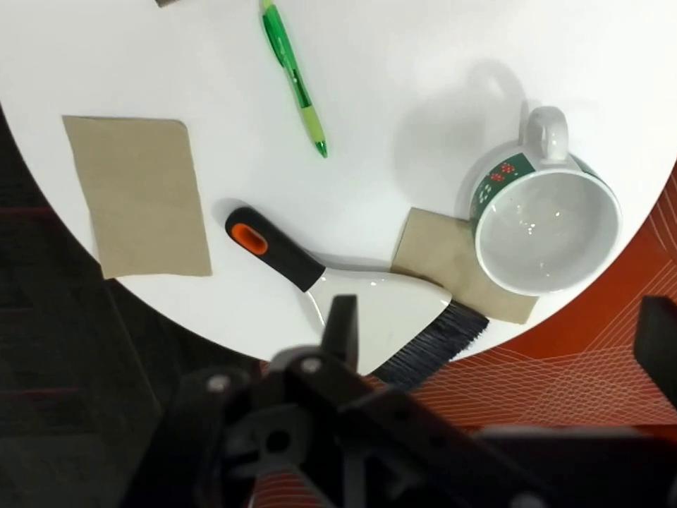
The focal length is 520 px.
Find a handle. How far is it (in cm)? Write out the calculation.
Position in the image: (254, 233)
Opposite edges: (230, 214), (315, 282)
Size in pixels = √((315 − 230)² + (282 − 214)²) = 109 px
True size ≈ 10.0 cm
Distance = focal length × true size ÷ size in pixels = 520 × 10.0 ÷ 109 = 47.7 cm
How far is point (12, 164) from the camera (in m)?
1.239
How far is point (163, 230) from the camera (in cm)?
50.3
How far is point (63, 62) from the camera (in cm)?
41.9
